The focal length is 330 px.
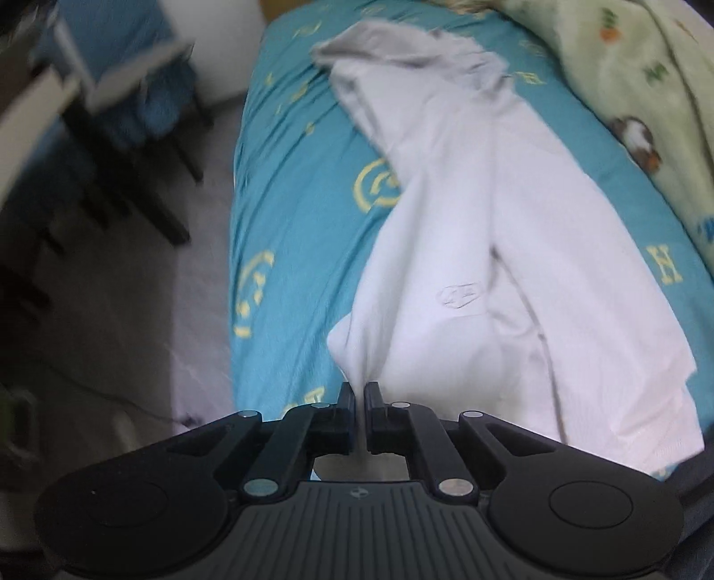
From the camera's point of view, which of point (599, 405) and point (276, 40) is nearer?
point (599, 405)

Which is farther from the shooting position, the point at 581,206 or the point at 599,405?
the point at 581,206

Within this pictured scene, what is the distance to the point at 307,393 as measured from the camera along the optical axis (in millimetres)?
238

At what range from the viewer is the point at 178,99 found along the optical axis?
0.73 metres

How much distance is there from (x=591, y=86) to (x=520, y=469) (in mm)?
569

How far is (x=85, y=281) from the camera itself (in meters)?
0.85

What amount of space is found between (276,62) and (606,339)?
2.123 feet

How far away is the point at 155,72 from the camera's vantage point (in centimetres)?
58.5

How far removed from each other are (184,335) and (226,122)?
84.4 centimetres

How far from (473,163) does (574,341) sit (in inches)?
6.90

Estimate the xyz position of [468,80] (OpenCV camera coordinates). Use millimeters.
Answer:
(134, -281, 327)

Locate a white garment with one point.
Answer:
[482,250]

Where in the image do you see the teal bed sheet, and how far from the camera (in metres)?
[290, 209], 0.316 metres

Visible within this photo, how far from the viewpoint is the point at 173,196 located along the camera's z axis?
93.5 centimetres

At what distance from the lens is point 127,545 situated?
34mm

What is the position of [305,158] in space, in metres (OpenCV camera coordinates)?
(-0.061, -0.165, 0.341)

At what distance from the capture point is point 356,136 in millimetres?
342

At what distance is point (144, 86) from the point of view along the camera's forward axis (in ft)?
1.84

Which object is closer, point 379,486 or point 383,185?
point 379,486
